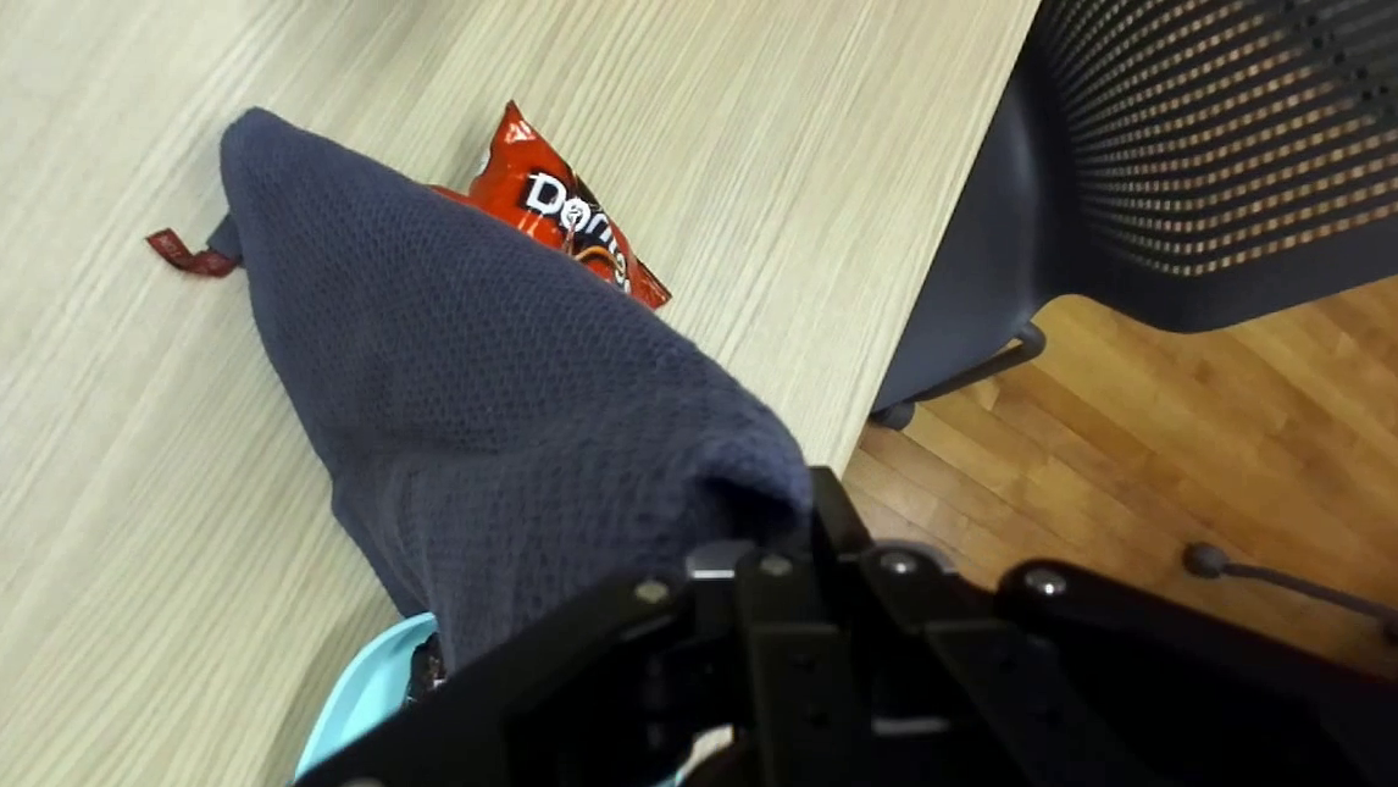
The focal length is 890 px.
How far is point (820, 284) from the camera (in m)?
0.543
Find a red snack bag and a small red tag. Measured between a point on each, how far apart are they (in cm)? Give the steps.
Red snack bag: at (527, 190), depth ≈ 42.2 cm
Small red tag: at (207, 264), depth ≈ 43.0 cm
Offset in the image plane ≈ 15.9 cm
Depth offset = 43.0 - 42.2 = 0.8 cm
Total distance = √(offset in the image plane² + depth offset²) = √(15.9² + 0.8²) = 15.9 cm
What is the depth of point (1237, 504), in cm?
161.1
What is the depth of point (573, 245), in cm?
44.0
